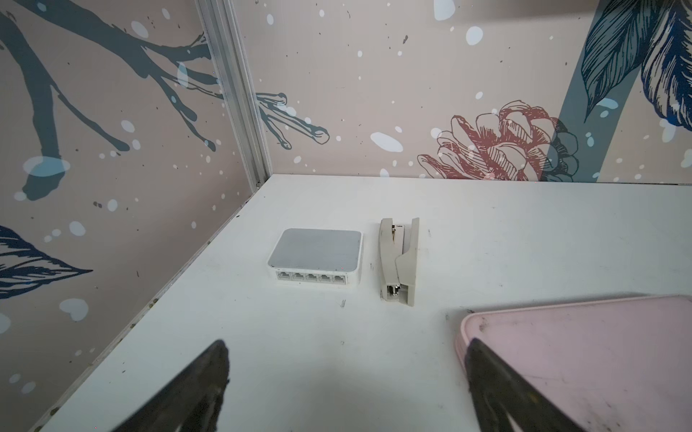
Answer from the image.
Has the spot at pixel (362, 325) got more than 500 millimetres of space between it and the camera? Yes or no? No.
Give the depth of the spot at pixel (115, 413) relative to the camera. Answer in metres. 0.18 metres.
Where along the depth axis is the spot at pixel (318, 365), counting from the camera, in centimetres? 20 centimetres.
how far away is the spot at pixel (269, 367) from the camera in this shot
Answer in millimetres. 201 millimetres.
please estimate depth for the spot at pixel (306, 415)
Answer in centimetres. 17 centimetres.
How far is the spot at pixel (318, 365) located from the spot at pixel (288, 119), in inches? 16 inches.
